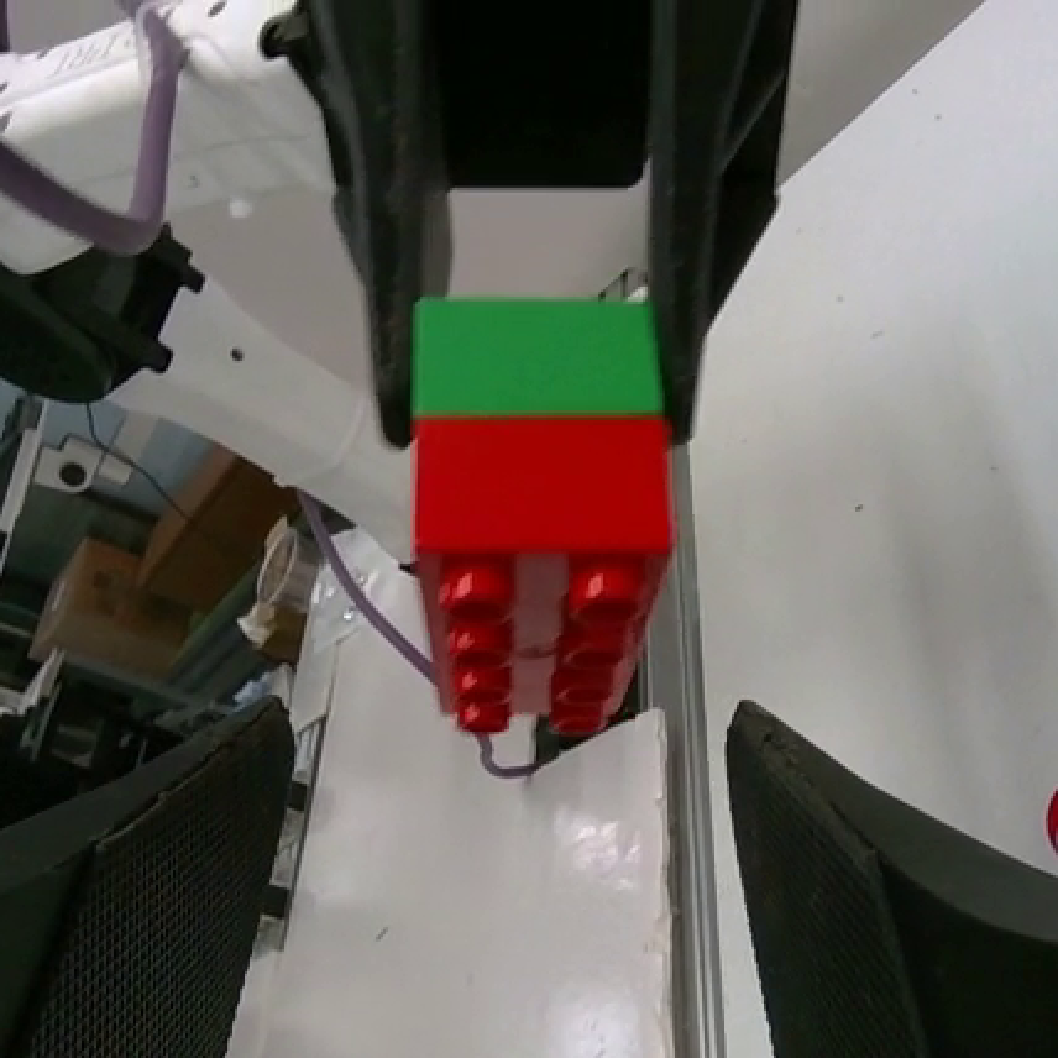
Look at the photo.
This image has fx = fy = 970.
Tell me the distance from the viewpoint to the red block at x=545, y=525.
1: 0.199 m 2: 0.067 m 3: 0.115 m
3
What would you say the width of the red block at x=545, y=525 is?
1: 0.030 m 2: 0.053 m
1
